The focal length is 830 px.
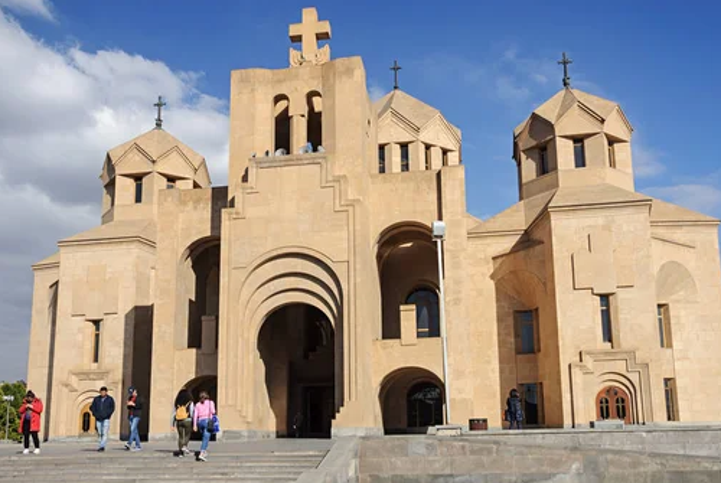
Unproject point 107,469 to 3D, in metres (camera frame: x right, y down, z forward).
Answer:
(-4.89, 4.40, 15.98)

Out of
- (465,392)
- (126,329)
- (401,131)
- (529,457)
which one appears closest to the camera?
(529,457)

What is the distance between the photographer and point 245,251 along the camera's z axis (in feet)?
85.2

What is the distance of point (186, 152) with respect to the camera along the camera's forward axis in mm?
38128

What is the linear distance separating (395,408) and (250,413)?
28.5 feet

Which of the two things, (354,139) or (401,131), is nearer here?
(354,139)

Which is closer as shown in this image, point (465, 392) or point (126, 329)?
point (465, 392)

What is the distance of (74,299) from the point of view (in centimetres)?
3184

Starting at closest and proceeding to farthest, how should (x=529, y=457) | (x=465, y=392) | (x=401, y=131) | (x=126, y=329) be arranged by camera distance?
(x=529, y=457), (x=465, y=392), (x=126, y=329), (x=401, y=131)

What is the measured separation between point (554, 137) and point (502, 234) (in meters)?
5.26

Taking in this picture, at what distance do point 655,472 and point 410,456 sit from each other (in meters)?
4.61

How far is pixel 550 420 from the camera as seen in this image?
92.4ft

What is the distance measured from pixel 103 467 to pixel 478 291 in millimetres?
18303

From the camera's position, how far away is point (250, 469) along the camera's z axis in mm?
15615

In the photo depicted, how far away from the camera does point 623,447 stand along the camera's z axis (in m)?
19.6

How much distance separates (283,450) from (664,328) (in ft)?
59.7

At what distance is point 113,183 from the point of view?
1478 inches

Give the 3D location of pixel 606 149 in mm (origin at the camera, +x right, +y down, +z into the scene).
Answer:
(9901, -3724, 33695)

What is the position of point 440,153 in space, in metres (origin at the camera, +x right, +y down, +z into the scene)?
(3.68, -4.05, 38.27)

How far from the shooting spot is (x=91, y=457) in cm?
1695

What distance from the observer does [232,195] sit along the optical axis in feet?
91.4

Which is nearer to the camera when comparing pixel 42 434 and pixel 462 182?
pixel 462 182

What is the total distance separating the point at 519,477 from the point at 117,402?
62.2 ft
